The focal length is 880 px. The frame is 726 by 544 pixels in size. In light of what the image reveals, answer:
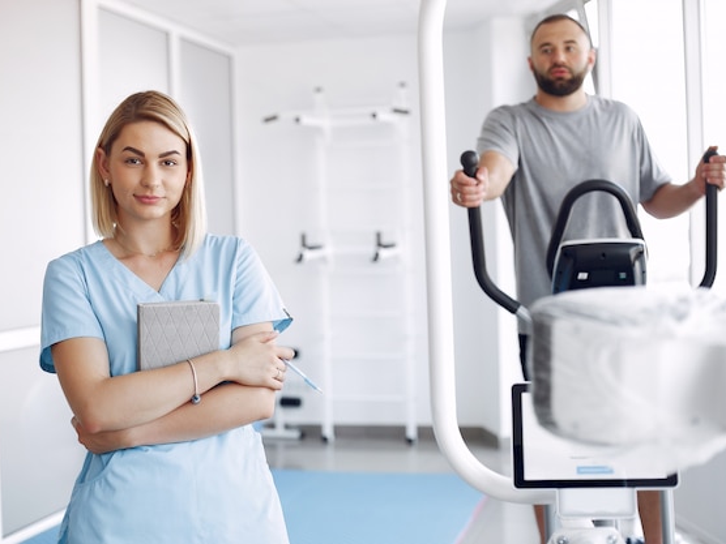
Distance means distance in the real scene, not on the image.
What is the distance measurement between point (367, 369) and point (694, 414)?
4916mm

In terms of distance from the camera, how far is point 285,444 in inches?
213

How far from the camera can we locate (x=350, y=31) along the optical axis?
5.38 m

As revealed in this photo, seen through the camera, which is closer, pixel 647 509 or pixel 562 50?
pixel 562 50

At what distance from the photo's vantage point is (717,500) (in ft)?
10.1

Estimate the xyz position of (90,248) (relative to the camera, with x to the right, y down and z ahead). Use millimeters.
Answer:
(-467, -40, 1510)

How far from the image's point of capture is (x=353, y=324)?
18.4 feet

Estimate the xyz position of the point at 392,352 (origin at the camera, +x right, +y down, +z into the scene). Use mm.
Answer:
(184, 507, 5525)

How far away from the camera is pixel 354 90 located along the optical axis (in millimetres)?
5554

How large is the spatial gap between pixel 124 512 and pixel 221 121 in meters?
4.52

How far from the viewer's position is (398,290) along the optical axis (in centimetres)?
549

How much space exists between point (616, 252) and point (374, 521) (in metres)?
3.01

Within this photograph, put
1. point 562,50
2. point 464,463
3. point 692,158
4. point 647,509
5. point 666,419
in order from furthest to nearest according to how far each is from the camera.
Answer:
point 692,158, point 647,509, point 562,50, point 464,463, point 666,419

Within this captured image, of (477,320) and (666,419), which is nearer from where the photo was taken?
(666,419)

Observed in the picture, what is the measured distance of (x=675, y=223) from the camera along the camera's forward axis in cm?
331

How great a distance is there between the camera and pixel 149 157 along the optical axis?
4.81 feet

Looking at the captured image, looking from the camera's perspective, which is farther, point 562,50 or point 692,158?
point 692,158

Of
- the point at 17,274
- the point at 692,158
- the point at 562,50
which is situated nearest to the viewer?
the point at 562,50

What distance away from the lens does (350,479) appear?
15.0 ft

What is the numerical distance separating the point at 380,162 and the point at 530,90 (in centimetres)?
102

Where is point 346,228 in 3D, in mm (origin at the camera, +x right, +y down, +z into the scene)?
(-100, -264, 5417)

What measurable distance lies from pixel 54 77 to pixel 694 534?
3.25 meters

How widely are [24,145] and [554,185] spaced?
2.67 meters
